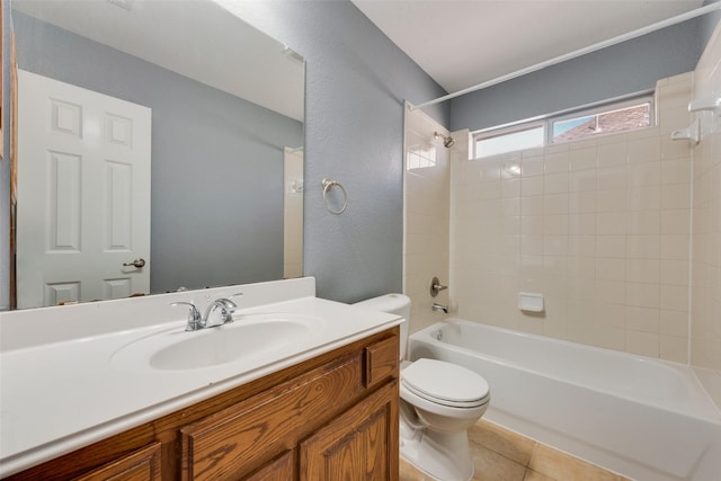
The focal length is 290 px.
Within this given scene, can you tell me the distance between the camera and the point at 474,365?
1753mm

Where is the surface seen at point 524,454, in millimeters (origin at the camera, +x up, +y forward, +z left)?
(-1099, 1478, -841)

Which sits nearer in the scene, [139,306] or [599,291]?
[139,306]

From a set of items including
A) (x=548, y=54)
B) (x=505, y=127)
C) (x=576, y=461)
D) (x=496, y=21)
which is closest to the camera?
(x=576, y=461)

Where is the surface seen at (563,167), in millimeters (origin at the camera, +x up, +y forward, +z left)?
(517, 2031, -1435)

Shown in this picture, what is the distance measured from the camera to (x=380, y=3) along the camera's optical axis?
1.57 m

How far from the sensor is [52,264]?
2.56 feet

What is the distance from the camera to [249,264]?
1.16m

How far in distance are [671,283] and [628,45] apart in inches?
59.6

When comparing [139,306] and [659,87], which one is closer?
[139,306]

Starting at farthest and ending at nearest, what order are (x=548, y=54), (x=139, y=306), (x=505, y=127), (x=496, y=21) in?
(x=505, y=127), (x=548, y=54), (x=496, y=21), (x=139, y=306)

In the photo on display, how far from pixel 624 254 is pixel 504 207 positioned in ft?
2.57

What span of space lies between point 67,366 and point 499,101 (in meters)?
2.83

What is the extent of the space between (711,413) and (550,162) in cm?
156

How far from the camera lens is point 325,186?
1.42 metres

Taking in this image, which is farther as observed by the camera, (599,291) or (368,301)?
(599,291)

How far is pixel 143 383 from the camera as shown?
0.53 m

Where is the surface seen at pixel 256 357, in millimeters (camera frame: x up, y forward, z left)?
(-263, 646, 234)

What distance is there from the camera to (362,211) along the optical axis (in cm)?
165

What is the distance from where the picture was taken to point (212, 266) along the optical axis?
1064mm

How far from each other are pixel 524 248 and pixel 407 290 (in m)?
0.98

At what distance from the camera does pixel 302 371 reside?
0.70 meters

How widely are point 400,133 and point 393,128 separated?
8 cm
